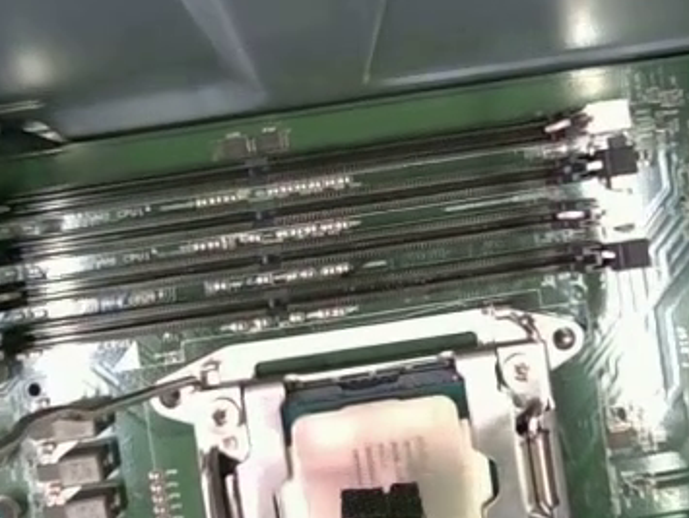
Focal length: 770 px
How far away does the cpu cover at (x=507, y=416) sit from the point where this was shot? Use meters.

It's 0.178 meters away.

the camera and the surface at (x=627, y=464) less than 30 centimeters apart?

Yep

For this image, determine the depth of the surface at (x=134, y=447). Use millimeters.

About 184 millimeters.

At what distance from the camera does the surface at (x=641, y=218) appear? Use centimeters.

Depth: 16.7 centimeters.

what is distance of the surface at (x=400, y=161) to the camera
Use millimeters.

Close to 180 millimeters.

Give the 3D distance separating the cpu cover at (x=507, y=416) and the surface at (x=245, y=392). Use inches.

Around 2.4 inches.

